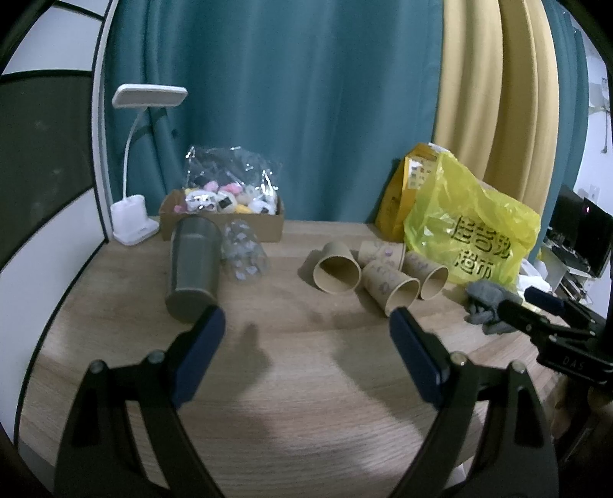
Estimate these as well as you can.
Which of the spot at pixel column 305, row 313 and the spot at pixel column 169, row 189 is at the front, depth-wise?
spot at pixel column 305, row 313
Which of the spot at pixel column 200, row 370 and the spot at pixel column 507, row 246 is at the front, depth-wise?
spot at pixel column 200, row 370
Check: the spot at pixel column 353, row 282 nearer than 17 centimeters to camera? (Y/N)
N
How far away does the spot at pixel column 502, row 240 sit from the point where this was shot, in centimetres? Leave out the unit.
38.9
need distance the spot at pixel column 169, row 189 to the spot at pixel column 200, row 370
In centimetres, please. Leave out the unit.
51.2
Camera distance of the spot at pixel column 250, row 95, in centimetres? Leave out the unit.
41.5
